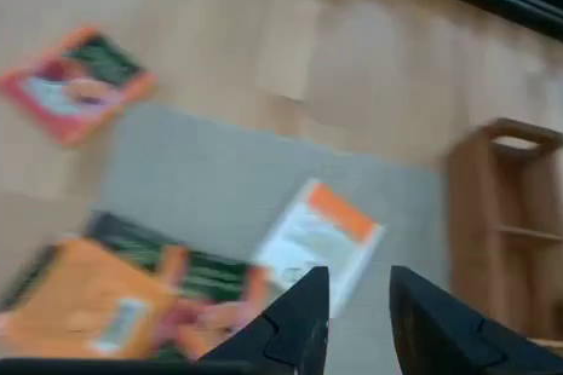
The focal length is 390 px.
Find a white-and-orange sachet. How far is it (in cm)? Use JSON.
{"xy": [320, 242], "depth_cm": 27.9}
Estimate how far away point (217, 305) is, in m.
0.241
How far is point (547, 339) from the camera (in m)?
0.287
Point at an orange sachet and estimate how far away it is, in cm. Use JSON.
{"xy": [97, 303], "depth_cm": 21.8}
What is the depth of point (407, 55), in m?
0.368
